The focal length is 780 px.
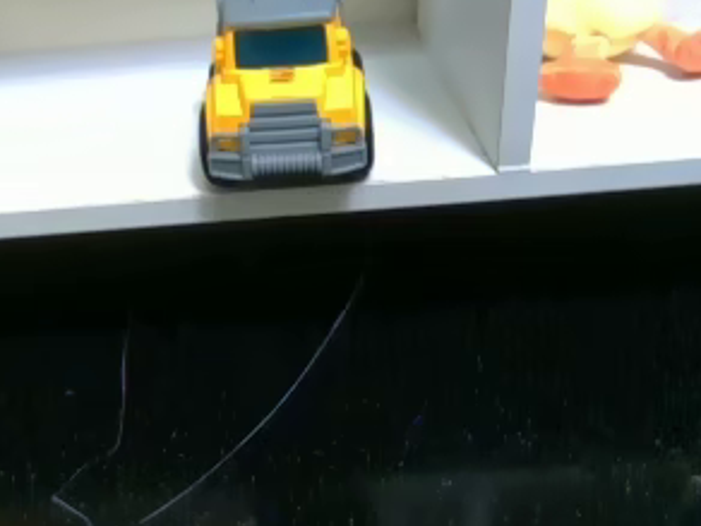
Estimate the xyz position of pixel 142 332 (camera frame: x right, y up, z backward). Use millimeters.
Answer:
(-105, -35, -383)

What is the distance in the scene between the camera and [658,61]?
1.336 feet

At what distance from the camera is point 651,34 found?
0.41 m

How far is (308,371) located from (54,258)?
0.605 feet

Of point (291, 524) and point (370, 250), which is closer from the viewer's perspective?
point (291, 524)

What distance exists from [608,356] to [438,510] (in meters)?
0.12

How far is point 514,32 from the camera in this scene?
0.936 feet

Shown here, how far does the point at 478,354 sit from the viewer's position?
0.37 meters

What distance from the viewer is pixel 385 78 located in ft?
1.28

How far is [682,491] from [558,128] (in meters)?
0.15

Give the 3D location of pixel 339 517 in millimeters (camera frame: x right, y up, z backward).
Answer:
(-5, -94, -287)

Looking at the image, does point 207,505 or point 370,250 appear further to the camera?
point 370,250

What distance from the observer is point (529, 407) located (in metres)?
0.34

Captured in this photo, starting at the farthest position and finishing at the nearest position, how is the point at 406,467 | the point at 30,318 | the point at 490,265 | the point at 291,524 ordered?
the point at 490,265 > the point at 30,318 > the point at 406,467 > the point at 291,524

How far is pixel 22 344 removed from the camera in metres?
0.38

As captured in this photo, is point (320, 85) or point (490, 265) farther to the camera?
point (490, 265)

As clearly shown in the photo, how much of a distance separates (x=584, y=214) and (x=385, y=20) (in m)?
0.17

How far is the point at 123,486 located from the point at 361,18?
0.987 feet

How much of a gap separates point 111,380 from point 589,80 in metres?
0.25

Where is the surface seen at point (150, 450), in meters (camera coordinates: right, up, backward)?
(-0.083, -0.078, -0.314)

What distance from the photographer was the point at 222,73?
0.30m

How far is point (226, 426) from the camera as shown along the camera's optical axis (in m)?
0.33

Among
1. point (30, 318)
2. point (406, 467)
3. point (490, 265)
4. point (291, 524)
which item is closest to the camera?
point (291, 524)
